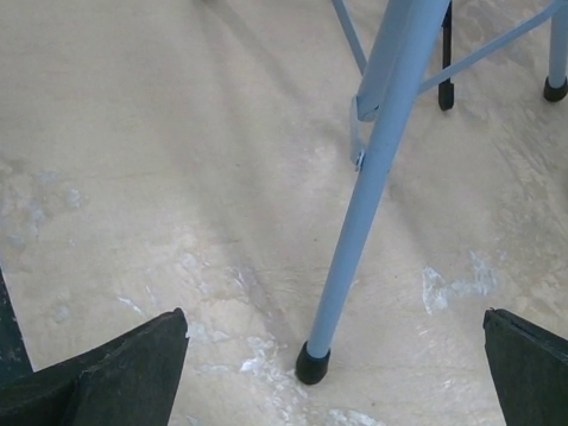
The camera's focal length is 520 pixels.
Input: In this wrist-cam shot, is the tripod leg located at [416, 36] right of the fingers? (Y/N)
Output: Y
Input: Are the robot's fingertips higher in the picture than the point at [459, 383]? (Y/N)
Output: Y
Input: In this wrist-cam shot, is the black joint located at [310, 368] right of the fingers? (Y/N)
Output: N
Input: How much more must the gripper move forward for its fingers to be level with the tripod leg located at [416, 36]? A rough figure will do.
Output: 10 cm
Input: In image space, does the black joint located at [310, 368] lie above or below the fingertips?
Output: below
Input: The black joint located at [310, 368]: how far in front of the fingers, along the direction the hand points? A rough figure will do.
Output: 7 cm
